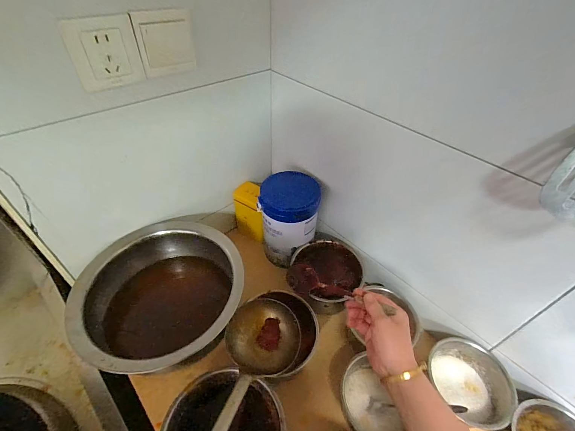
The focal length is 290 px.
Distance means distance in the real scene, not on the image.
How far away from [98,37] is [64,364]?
636 millimetres

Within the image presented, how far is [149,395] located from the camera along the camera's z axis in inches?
20.88

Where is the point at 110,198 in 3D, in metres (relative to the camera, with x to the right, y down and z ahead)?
(-0.342, -0.033, 0.563)

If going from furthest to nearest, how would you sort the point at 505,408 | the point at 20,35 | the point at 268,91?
1. the point at 268,91
2. the point at 505,408
3. the point at 20,35

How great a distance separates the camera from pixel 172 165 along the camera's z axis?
0.622 m

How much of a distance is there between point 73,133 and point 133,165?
0.114 meters

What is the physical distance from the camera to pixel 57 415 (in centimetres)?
53.7

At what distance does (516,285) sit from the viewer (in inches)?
17.79

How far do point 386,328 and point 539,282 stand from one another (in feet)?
0.785

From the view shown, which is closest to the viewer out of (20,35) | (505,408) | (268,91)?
(20,35)

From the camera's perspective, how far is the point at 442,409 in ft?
1.104

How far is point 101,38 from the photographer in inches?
15.28

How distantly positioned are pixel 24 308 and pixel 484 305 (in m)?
1.001

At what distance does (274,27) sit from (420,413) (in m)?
0.665

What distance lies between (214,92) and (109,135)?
0.707 ft

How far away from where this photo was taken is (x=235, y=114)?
0.641 m

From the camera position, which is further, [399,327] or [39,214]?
[39,214]

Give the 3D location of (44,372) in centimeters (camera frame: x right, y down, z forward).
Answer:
(-50.8, 32.9, 60.9)

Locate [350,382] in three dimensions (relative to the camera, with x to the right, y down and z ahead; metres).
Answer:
(0.114, 0.301, 0.524)

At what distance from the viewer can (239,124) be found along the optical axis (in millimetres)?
657

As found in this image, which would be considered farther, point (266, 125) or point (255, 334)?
point (266, 125)

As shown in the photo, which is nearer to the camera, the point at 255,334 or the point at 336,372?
the point at 255,334

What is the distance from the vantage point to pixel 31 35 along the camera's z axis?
437mm
